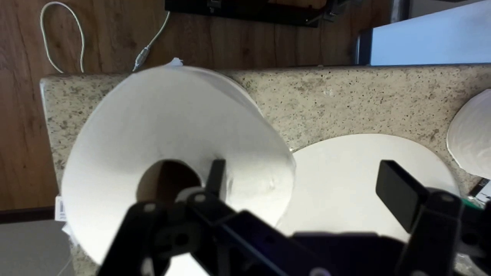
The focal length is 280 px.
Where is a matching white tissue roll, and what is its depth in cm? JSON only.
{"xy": [166, 117], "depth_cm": 15.0}
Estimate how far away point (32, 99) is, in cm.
111.3
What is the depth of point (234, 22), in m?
1.17
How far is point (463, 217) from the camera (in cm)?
10.9
